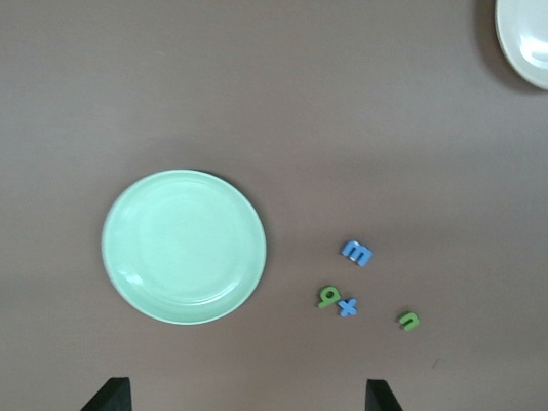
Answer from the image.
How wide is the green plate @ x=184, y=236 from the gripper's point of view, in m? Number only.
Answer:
0.201
